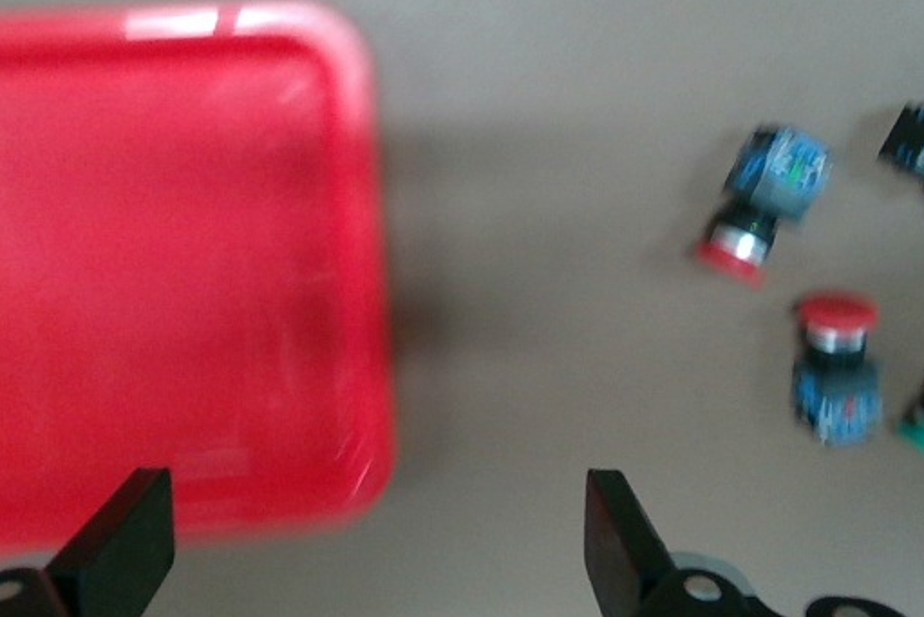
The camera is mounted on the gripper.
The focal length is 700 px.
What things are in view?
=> A red tray, two red-capped push-button switches, parts of two more objects at the right edge, and the gripper's black fingers.
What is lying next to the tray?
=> Push-button switches are lying on the surface to the right of the tray.
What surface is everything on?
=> A plain grey surface.
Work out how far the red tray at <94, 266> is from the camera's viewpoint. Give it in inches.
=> 14.2 inches
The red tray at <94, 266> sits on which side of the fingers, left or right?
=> Left
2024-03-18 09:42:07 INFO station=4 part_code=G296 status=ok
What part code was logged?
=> G296
